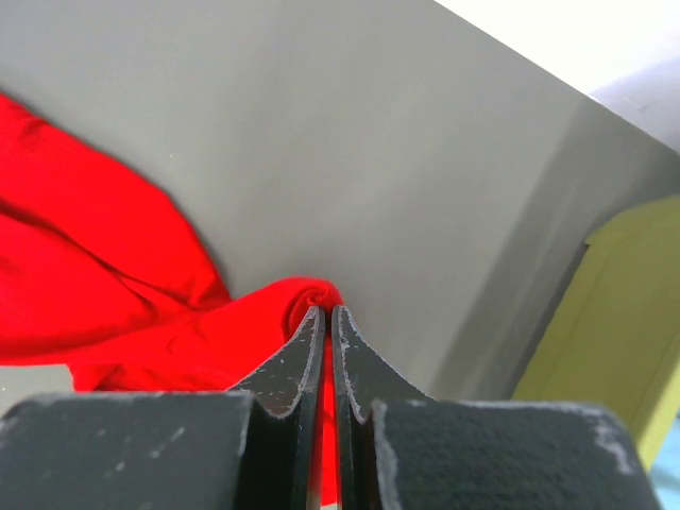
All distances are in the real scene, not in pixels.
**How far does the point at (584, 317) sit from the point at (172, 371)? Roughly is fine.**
304 mm

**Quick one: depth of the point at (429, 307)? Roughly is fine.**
355 mm

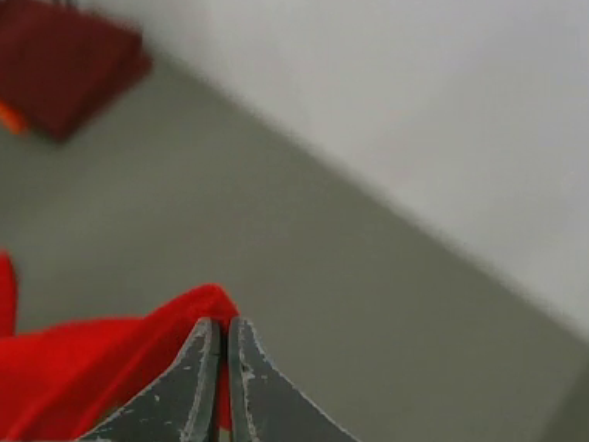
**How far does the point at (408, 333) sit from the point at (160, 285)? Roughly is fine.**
286 mm

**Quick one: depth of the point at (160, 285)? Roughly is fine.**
682 mm

